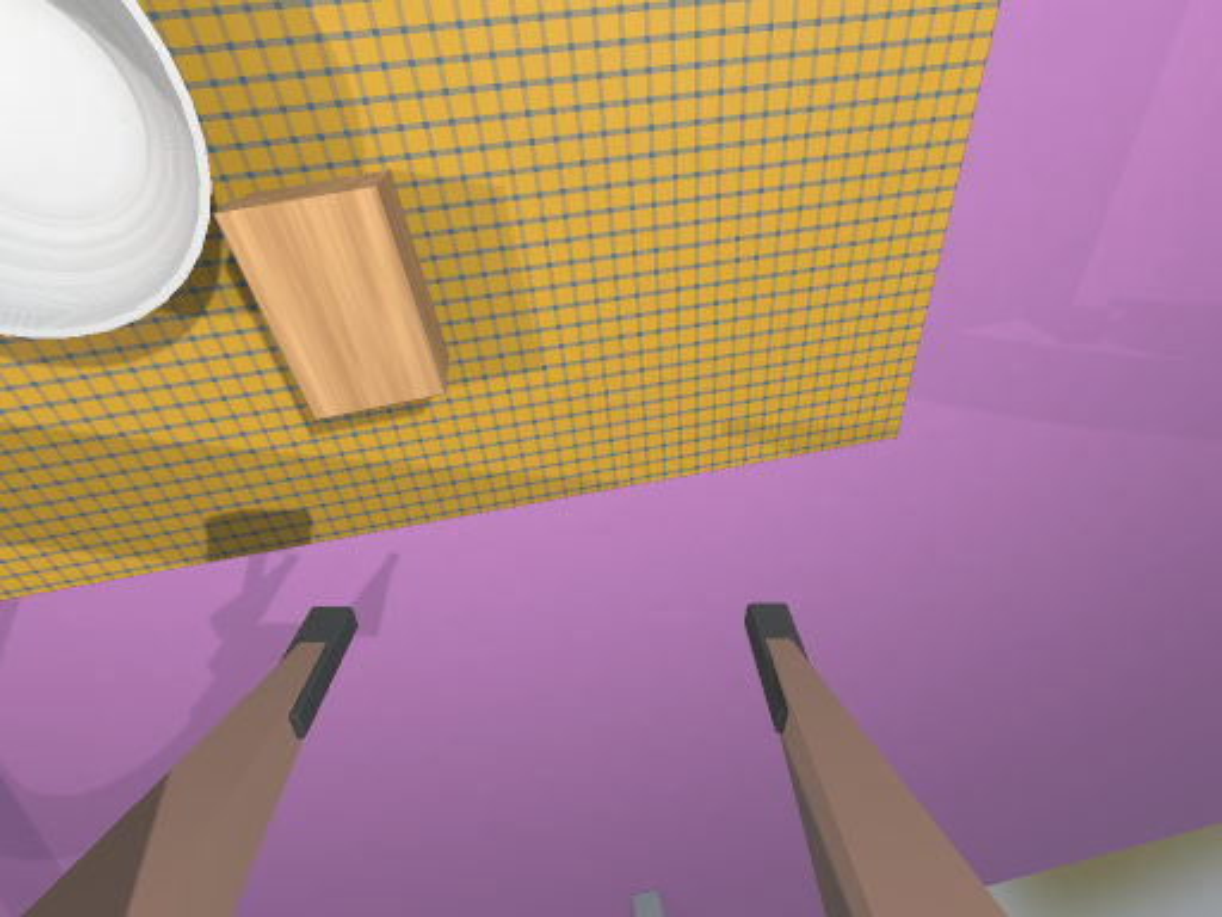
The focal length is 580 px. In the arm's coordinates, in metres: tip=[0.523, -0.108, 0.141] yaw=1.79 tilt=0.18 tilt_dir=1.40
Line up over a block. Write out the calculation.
Block: pixel (342, 292)
Spot straight below the gripper: (520, 369)
Gap right in the picture: about -0.061 m
Gap up in the picture: about 0.053 m
Picture right, in the arm's axes = (cos(yaw), sin(yaw)) = (cos(1.79), sin(1.79)) = (-0.217, 0.976)
Picture up, in the arm's axes = (-sin(yaw), cos(yaw)) = (-0.976, -0.217)
Move = gap right * picture right + gap up * picture up = -0.061 * (-0.217, 0.976) + 0.053 * (-0.976, -0.217) = (-0.038, -0.071) m
Goal = tip + move = (0.523, -0.108) + (-0.038, -0.071) = (0.485, -0.179) m
Length of the move = sqrt((-0.038)^2 + (-0.071)^2) = 0.081 m
Lined up to begin with (within 0.02 m)? 0.081 >= 0.02, so no
